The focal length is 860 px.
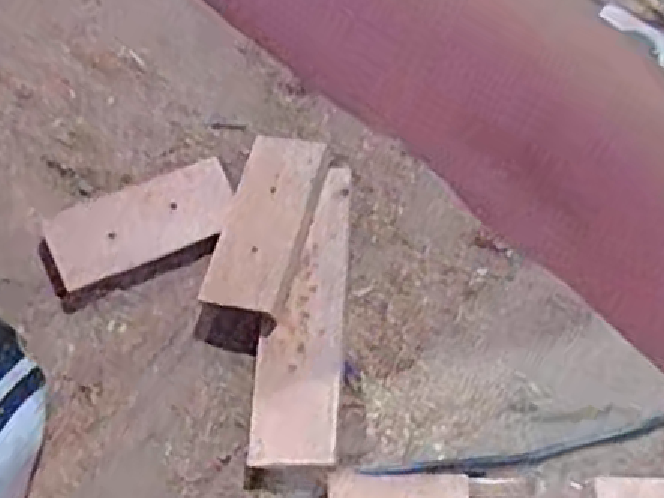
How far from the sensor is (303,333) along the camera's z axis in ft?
1.807

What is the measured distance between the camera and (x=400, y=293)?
0.581 m

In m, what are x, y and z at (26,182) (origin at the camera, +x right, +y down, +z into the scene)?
(-0.212, -0.046, 0.610)

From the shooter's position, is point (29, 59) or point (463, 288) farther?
point (29, 59)

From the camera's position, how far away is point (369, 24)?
220 millimetres

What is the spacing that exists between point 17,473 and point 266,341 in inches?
6.50

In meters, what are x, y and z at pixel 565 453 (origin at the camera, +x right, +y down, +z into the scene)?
(0.146, 0.128, 0.533)

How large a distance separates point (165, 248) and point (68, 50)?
0.187 m

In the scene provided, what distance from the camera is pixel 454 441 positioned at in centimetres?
53.8

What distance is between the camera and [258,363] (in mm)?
554

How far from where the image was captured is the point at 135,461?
0.533 metres

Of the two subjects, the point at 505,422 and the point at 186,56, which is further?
the point at 186,56

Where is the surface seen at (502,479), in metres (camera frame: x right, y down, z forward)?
(0.106, 0.142, 0.528)

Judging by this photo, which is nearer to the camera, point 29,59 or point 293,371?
point 293,371

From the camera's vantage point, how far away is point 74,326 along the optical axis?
0.564 meters

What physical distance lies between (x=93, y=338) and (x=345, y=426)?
171 mm

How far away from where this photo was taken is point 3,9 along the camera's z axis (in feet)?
2.181

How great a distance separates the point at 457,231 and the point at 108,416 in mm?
260

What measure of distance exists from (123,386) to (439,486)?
0.207 meters

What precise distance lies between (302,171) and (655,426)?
28.4 cm

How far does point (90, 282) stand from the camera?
1.860ft
